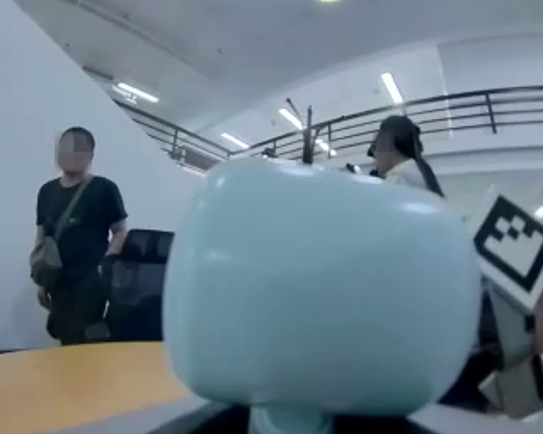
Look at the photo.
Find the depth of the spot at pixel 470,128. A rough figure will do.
2.7 m
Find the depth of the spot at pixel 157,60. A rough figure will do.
4.7 m
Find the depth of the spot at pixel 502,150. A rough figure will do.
2.4 m
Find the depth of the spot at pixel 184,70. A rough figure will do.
4.9 m
